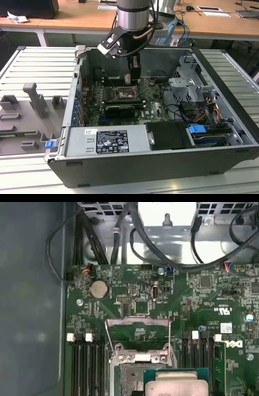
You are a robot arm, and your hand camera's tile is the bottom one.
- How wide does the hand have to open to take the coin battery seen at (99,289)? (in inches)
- Best guess: 0.9 in.
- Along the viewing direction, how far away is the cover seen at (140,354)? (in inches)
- The camera is 10.0 in from the cover seen at (140,354).
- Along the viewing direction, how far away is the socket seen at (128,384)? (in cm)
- I'd say 25.6 cm.
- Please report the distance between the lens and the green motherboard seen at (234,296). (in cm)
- About 26.5 cm.
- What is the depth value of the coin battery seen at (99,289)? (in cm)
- About 26.3 cm.
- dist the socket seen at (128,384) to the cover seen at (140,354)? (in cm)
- Straight line: 3.6 cm.
